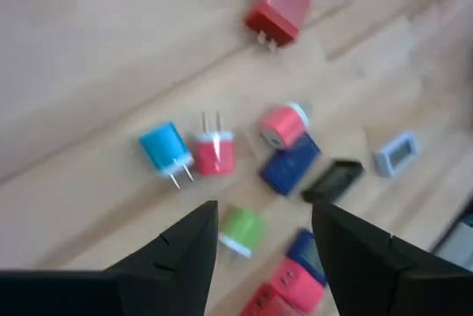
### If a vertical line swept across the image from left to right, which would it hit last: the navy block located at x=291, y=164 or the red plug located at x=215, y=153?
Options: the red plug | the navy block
the navy block

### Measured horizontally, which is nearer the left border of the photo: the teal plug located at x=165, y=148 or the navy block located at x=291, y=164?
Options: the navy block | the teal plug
the teal plug

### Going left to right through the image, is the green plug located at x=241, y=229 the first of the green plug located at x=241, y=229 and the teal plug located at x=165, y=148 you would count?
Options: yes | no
no

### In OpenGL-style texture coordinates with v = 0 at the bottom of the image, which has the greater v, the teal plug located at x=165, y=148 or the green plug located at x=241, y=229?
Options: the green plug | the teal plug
the teal plug

